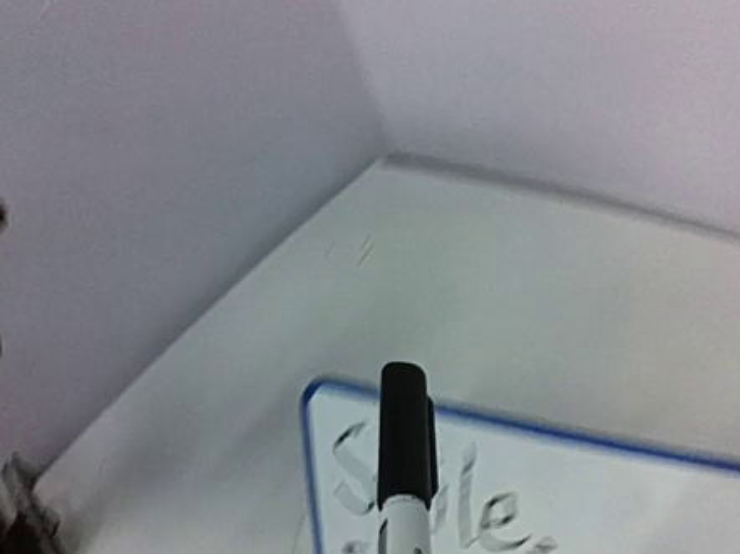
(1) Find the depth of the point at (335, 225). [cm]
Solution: Roughly 81.6 cm
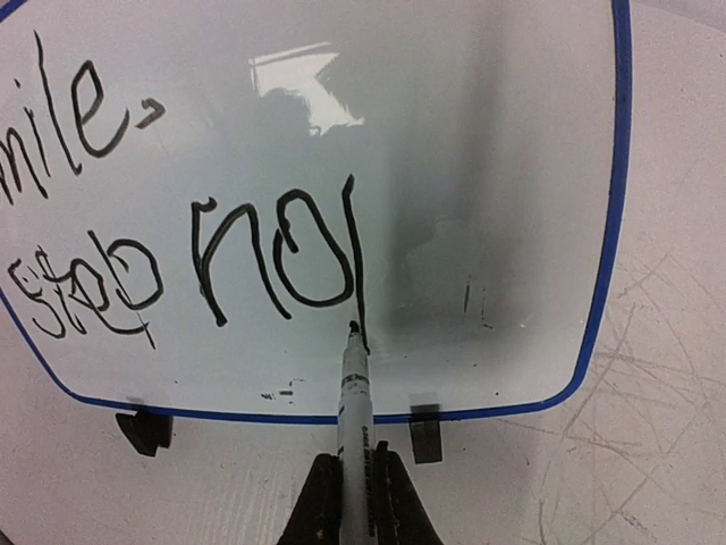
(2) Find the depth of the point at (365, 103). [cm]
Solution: Roughly 10.0 cm
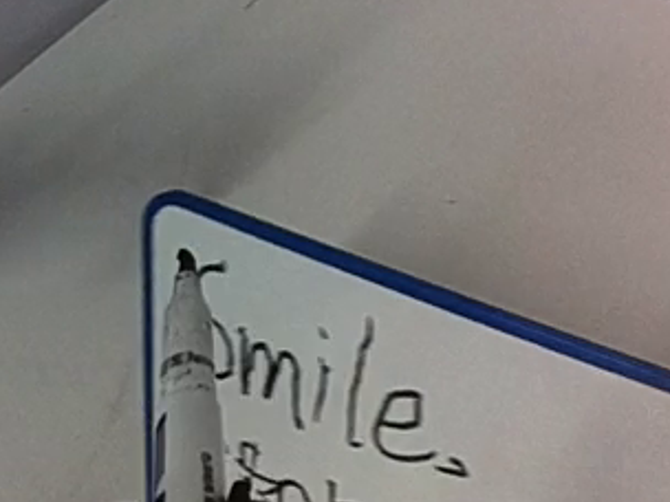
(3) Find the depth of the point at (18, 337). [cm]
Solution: Roughly 51.2 cm
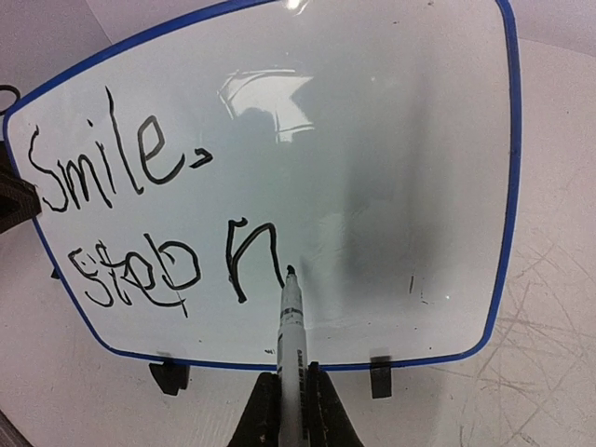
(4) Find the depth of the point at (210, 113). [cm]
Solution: Roughly 13.3 cm
